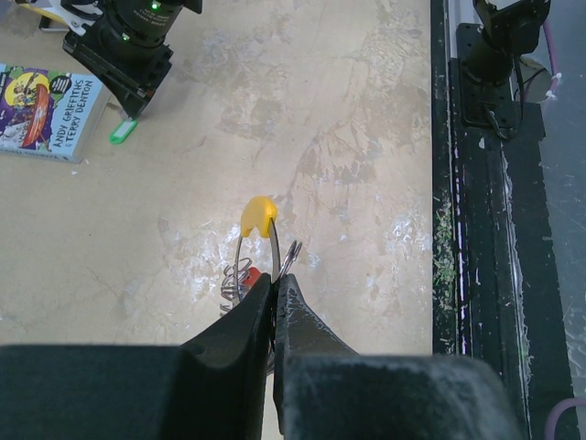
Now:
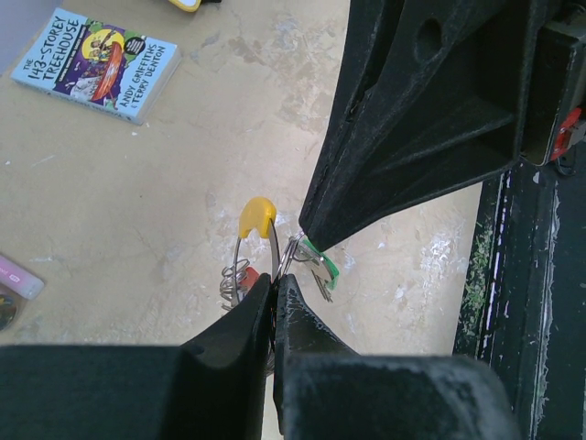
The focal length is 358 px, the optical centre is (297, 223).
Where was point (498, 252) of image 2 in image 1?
[459, 222]
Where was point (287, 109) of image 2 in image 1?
[227, 121]
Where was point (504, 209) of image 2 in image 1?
[457, 179]
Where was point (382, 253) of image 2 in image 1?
[345, 245]
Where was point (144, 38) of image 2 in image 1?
[69, 76]
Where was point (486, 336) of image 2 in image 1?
[463, 307]
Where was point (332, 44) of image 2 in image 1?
[262, 50]
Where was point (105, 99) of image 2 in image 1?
[37, 143]
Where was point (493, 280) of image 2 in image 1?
[460, 251]
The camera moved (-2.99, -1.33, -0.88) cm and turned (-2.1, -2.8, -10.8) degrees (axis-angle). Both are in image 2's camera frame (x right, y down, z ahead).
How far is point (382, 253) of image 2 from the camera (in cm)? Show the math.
In image 1: (345, 245)
Lens distortion: small
With the camera's turn undone = (345, 245) rotated by (2.1, 2.8, 10.8) degrees = (359, 242)
Shift in x = 359 − 382 = -23 px
Pixels from centre = 359 − 297 = 62 px
Depth = (focal length × move right − pixels from centre × move ahead) ÷ shift = (358 × (-2.99) − 62 × (-0.88)) ÷ (-23) = (-1070.42 − (-54.56)) ÷ (-23) = -1015.86 ÷ (-23) = 44.2 cm
